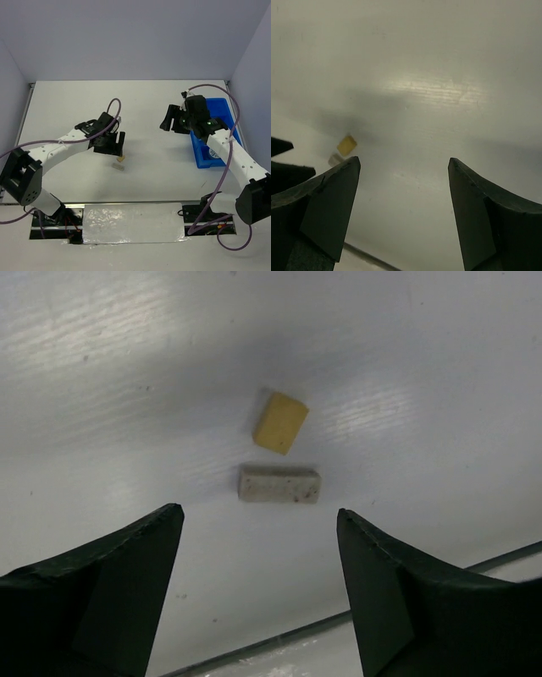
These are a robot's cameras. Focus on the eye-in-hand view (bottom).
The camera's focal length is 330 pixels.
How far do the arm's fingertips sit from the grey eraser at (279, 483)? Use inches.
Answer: 2.7 inches.
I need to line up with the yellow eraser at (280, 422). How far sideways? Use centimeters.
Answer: 1.1 centimeters to the right.
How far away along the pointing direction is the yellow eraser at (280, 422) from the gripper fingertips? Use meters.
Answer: 0.068 meters.
